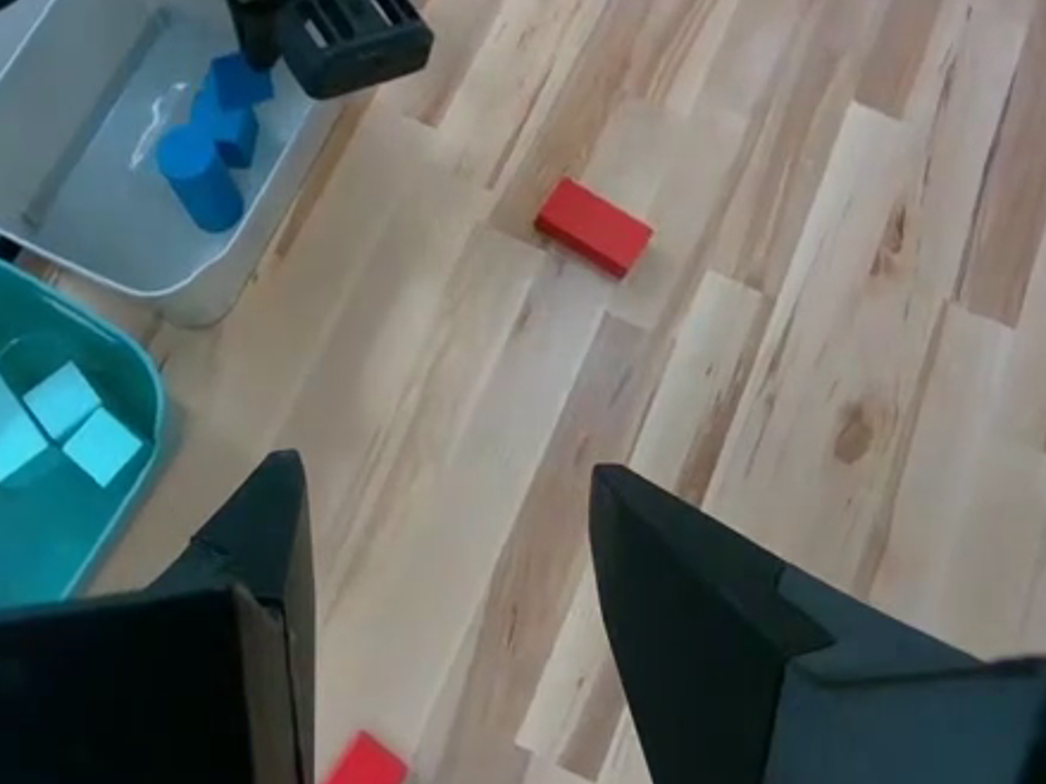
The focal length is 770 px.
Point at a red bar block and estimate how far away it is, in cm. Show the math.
Location: (606, 234)
Opposite edges: (546, 200), (640, 256)
Apparent span = sqrt((640 - 546)^2 + (256 - 200)^2) = 109 px
Actual span ≈ 6.1 cm
Distance from the camera = focal length * actual span / apparent span = 770 * 6.1 / 109 = 43.1 cm
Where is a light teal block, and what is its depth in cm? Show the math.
Location: (101, 446)
Opposite edges: (81, 425), (123, 468)
Apparent span = sqrt((123 - 81)^2 + (468 - 425)^2) = 60 px
Actual span ≈ 3.0 cm
Distance from the camera = focal length * actual span / apparent span = 770 * 3.0 / 60 = 38.5 cm
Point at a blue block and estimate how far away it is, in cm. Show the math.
Location: (191, 163)
Opposite edges: (173, 192), (225, 167)
Apparent span = sqrt((225 - 173)^2 + (192 - 167)^2) = 58 px
Actual span ≈ 2.9 cm
Distance from the camera = focal length * actual span / apparent span = 770 * 2.9 / 58 = 38.5 cm
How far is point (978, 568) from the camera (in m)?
0.40
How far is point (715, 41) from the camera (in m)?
0.47
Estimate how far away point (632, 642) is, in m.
0.09
